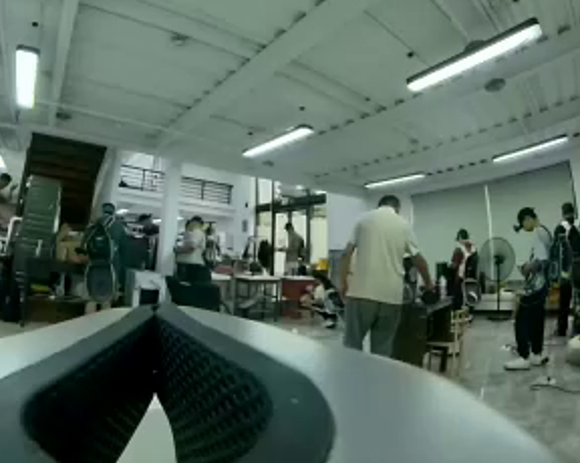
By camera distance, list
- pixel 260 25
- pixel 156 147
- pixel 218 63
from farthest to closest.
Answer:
pixel 156 147, pixel 218 63, pixel 260 25

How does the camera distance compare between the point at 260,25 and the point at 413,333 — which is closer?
the point at 260,25

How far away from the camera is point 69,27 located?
4.659 ft

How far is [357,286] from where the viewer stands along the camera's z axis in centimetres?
252.9

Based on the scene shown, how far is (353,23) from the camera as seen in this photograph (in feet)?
7.143

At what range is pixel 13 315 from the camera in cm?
260.1

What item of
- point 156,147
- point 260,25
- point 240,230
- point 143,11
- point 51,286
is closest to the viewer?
point 143,11

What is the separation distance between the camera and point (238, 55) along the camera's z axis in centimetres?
243.9

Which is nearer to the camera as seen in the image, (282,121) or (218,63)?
(218,63)

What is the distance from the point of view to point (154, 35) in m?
1.987

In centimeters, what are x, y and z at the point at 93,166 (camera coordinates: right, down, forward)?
(-296.5, -93.5, 395.2)

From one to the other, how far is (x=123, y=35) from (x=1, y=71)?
167.1 cm

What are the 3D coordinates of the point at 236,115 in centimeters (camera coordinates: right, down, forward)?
(-60.8, -144.6, 367.5)

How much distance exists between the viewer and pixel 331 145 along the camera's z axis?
4.747 meters

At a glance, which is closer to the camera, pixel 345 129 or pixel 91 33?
pixel 91 33

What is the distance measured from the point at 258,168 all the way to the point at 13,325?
4.159 meters

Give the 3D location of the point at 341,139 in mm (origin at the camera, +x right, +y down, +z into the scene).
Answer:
(783, -1278, 4513)

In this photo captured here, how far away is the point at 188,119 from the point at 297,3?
2.111 metres

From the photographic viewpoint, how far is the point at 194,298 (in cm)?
227.3

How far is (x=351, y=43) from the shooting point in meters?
2.430

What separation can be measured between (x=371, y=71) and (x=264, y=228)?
11.817 ft

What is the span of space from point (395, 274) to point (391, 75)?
1.887 meters

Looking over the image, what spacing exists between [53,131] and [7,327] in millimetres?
2693
